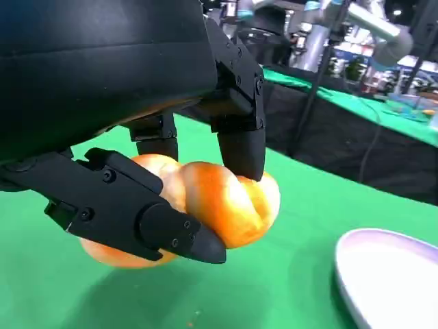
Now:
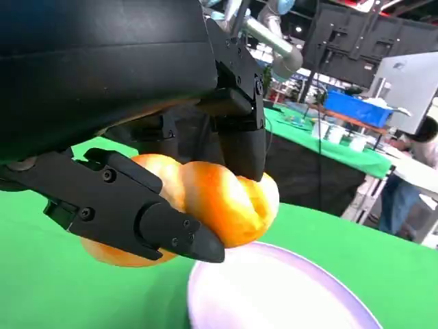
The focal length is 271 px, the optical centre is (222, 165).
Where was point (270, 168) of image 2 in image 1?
[374, 164]
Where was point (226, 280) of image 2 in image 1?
[366, 266]
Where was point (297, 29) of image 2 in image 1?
[395, 12]
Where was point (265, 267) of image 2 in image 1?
[406, 259]
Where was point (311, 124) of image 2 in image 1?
[424, 115]
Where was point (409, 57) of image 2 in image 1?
out of view
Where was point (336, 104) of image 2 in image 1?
out of view
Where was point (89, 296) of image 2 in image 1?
[240, 261]
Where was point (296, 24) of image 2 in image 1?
[396, 6]
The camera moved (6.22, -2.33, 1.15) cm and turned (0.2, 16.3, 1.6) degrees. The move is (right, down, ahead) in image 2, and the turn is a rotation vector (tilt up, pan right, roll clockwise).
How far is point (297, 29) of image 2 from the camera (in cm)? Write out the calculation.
In image 1: (395, 12)
Lens distortion: small
With the camera's turn undone = (395, 12) rotated by (-0.2, -16.3, -1.6) degrees = (297, 28)
Disparity in y = 28 - 29 = -1 px, too small to triangulate
Estimated depth ≈ 493.0 cm
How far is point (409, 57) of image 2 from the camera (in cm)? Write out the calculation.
In image 1: out of view, so can't triangulate
Estimated depth ≈ 134.9 cm
